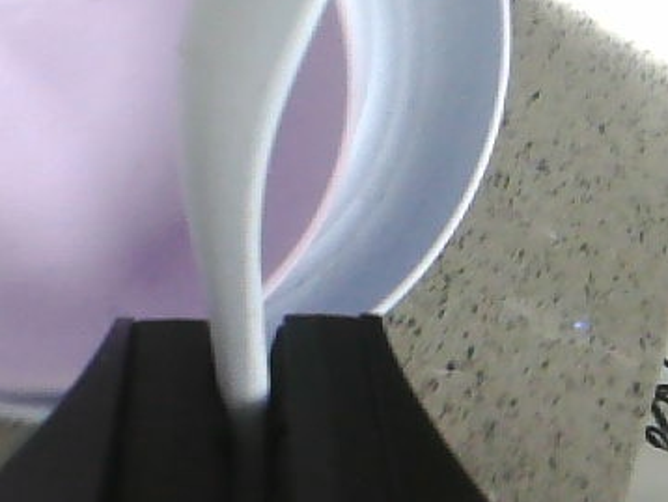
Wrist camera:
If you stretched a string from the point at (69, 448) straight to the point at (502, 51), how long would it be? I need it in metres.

Approx. 0.199 m.

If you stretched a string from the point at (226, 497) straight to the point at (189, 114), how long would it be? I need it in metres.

Approx. 0.042 m.

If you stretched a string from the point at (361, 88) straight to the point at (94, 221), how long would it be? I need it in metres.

Approx. 0.091 m.

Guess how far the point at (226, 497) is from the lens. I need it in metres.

Approx. 0.085 m.

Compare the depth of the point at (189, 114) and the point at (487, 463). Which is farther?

The point at (487, 463).

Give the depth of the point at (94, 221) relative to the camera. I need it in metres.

Approx. 0.235 m.

